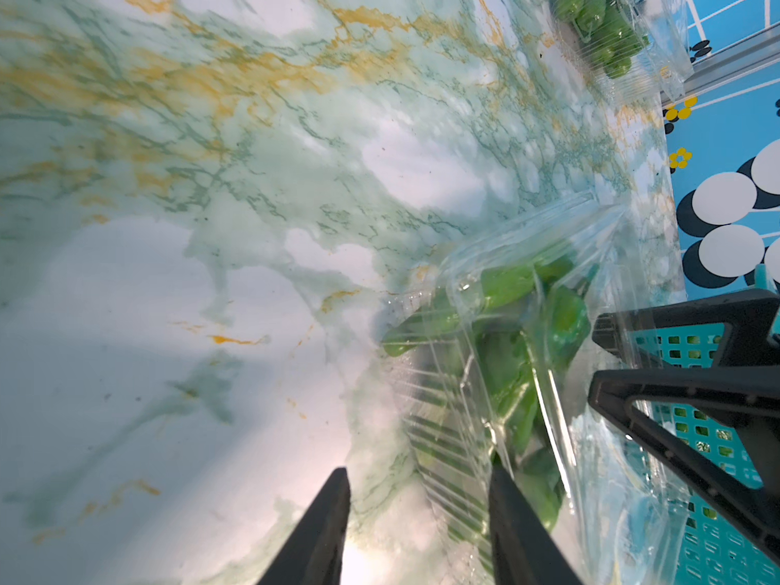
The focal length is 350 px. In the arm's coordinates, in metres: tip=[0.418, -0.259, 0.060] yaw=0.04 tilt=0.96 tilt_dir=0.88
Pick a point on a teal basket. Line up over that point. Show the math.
Teal basket: pixel (730, 580)
Where the gripper would land: (329, 454)
Offset right in the image ≈ 0.272 m
Offset up in the image ≈ -0.110 m
Image right, in the arm's axes = (cos(yaw), sin(yaw)) = (cos(0.04), sin(0.04)) = (0.999, 0.040)
Image up, in the arm's axes = (-sin(yaw), cos(yaw)) = (-0.040, 0.999)
Move = offset right × image right + offset up × image up = 0.272 × (0.999, 0.040) + (-0.110) × (-0.040, 0.999) = (0.276, -0.099) m
Target = tip + move = (0.418, -0.259) + (0.276, -0.099) = (0.694, -0.358) m
Distance to move = √(0.276² + (-0.099)²) = 0.293 m
Lined up already (within 0.02 m)? 0.293 ≥ 0.02, so no
